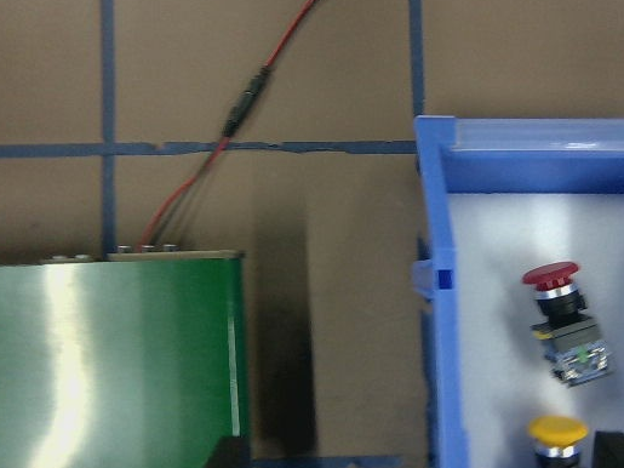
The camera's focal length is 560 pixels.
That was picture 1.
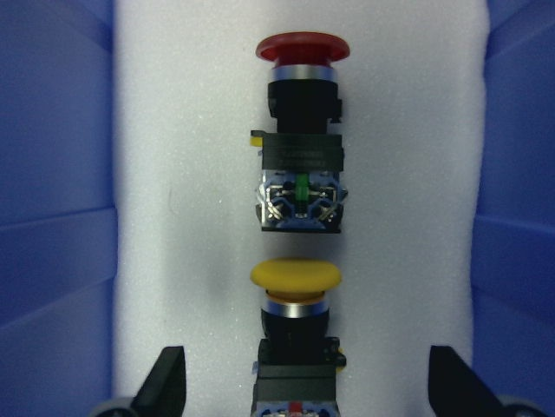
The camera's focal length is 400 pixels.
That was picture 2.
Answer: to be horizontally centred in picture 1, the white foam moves left.
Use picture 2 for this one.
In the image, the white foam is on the left.
